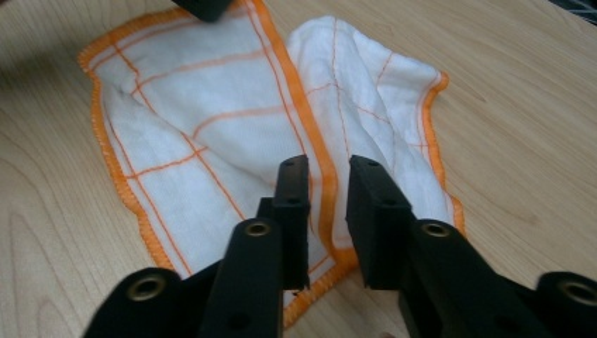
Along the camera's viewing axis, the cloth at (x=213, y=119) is 6.4 in out.
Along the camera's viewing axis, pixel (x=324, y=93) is 6.3 in out.
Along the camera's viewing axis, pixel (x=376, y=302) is 5.6 in out.
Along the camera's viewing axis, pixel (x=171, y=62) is 6.9 in out.
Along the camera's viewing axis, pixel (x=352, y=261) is 5.9 in out.
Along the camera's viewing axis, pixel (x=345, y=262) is 5.9 in out.
